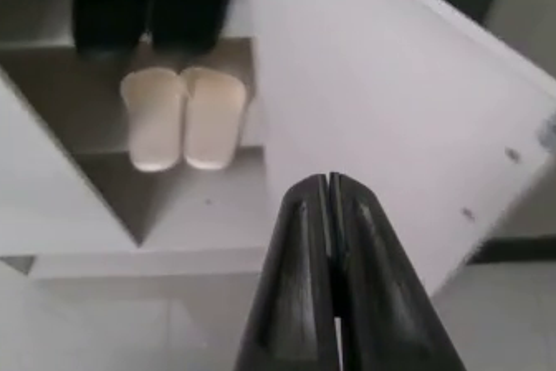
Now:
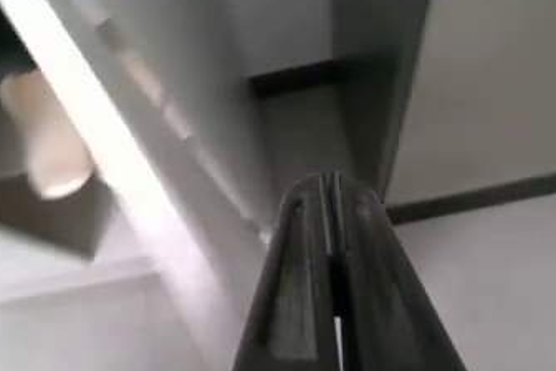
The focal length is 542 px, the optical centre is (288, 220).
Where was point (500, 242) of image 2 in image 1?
[482, 296]
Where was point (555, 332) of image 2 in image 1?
out of view
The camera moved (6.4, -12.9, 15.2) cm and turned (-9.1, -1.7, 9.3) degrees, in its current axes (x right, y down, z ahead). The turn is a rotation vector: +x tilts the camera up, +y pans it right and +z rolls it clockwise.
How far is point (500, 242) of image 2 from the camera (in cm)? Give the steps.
Match in image 1: (482, 296)
Lens distortion: small
Corrected for the turn = (482, 296) rotated by (9.1, 1.7, -9.3) degrees = (502, 176)
Parallax in y = 176 - 242 = -66 px
Pixels from centre = 176 - 220 = -44 px
Depth = (focal length * move down - pixels from centre * move ahead) / parallax = (542 * (-12.9) - (-44) * 15.2) / (-66) = (-6991.8 - (-668.8)) / (-66) = -6323 / (-66) = 95.8 cm
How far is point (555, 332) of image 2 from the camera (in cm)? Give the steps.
Match in image 1: out of view, so can't triangulate
Depth ~ 93.1 cm
